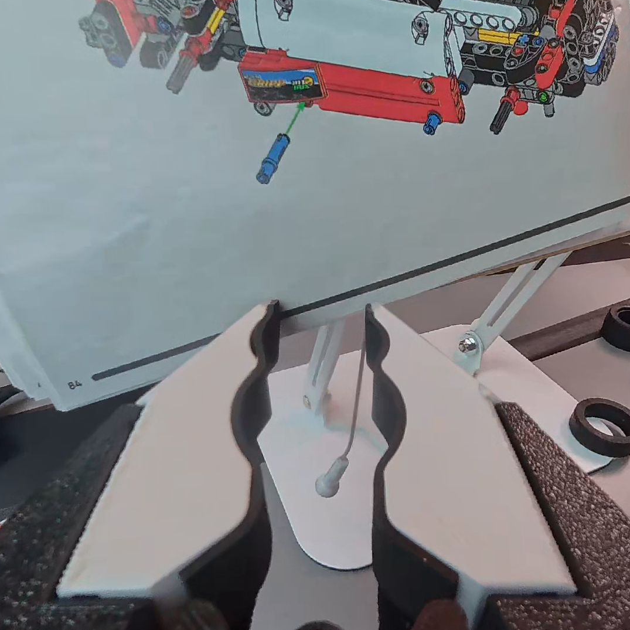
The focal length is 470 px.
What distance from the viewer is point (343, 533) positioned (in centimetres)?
25.4

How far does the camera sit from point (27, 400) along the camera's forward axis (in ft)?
1.162

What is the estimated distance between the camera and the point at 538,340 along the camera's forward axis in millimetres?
403

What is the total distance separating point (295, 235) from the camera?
0.144 meters

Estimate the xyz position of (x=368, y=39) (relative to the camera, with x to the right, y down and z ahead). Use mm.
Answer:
(16, -77, 142)

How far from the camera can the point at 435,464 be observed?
78 mm

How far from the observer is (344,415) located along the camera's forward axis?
32.3 centimetres

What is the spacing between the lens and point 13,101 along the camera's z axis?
13.0cm

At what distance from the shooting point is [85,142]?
5.20 inches

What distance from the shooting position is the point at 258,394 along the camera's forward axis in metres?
0.100
